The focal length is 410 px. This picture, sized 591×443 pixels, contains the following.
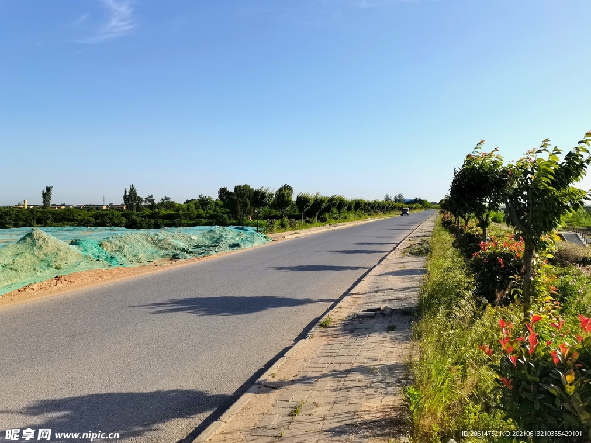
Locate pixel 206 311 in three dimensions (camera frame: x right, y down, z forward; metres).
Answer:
(-1.61, 1.62, 7.36)

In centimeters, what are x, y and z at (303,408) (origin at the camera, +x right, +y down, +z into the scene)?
(7, 166, 364)

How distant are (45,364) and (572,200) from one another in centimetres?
649

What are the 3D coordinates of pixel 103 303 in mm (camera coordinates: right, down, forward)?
(-3757, 1606, 8015)

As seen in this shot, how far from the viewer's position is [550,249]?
18.6 ft

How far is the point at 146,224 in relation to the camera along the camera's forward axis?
32.6 metres

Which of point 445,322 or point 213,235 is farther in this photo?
point 213,235

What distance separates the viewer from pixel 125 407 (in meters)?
3.85

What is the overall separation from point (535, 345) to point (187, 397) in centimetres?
316

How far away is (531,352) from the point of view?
2.35 meters

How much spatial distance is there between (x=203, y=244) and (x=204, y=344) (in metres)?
14.2

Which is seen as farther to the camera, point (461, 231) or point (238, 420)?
point (461, 231)

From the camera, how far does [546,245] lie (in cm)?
524

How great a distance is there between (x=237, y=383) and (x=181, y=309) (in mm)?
3429

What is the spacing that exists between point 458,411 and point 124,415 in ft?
9.57

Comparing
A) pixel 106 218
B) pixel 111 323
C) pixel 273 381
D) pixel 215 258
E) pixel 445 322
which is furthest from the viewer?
pixel 106 218

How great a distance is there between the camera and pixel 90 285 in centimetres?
1000

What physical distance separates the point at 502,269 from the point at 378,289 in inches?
120

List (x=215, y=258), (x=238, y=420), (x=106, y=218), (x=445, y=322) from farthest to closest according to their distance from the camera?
(x=106, y=218) → (x=215, y=258) → (x=445, y=322) → (x=238, y=420)

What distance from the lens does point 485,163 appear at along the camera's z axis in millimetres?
11502

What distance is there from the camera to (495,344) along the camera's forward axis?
4.73 m

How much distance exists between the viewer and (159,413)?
3.75 metres

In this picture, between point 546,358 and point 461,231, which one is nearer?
point 546,358
